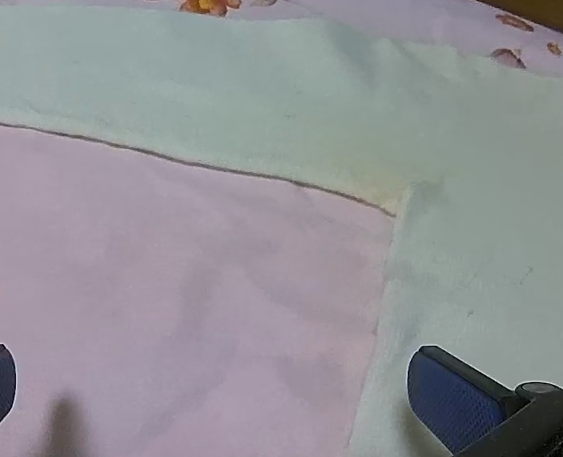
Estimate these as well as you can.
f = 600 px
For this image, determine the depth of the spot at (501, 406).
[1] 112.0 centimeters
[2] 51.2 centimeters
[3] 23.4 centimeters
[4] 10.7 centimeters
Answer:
4
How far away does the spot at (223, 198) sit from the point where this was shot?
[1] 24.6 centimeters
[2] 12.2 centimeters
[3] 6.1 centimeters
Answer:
1
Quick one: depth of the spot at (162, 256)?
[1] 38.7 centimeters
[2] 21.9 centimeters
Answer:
2
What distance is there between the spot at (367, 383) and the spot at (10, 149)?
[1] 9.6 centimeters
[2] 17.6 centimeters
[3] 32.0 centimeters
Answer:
2
